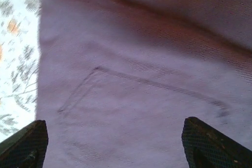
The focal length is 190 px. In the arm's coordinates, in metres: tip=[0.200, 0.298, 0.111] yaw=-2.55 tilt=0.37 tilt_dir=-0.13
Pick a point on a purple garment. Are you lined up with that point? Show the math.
Purple garment: at (149, 92)
Where the gripper would land: (139, 81)
Error right in the image ~ 0.009 m
Error up in the image ~ -0.010 m
Image right, in the arm's axes = (cos(yaw), sin(yaw)) = (cos(-2.55), sin(-2.55)) = (-0.830, -0.558)
Image up, in the arm's axes = (-sin(yaw), cos(yaw)) = (0.558, -0.830)
Move = error right * image right + error up * image up = 0.009 * (-0.830, -0.558) + (-0.010) * (0.558, -0.830) = (-0.013, 0.003) m
Target = tip + move = (0.200, 0.298) + (-0.013, 0.003) = (0.187, 0.301) m
Length of the move = sqrt((-0.013)**2 + 0.003**2) = 0.013 m
Lined up (within 0.02 m)? 0.013 < 0.02, so yes
